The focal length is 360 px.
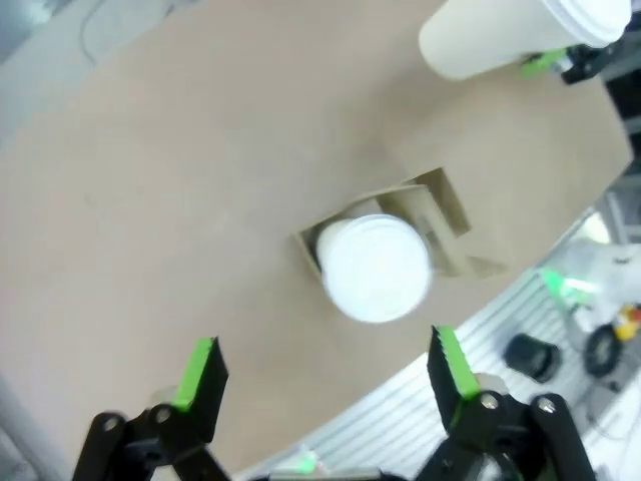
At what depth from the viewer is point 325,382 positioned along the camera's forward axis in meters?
0.466

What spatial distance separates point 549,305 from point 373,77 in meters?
0.619

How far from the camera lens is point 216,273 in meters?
0.444

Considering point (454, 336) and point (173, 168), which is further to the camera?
point (173, 168)

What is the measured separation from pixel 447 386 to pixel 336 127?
40.3cm

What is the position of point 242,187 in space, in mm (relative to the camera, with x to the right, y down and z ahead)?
(-97, -73, 446)

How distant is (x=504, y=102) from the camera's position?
1.626 ft

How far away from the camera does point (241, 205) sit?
44.6cm

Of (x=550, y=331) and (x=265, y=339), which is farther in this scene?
(x=550, y=331)

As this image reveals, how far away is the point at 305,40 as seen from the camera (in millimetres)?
450

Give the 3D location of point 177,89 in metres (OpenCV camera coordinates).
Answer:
(-0.190, -0.208, 0.429)

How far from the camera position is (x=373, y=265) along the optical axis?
29.0cm

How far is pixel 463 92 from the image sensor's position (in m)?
0.485

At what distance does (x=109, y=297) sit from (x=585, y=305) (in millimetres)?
897

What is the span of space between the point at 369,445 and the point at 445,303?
34.4 centimetres

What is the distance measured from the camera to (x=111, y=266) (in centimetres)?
42.3

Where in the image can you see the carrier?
[447,215]

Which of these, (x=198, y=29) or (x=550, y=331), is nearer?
(x=198, y=29)
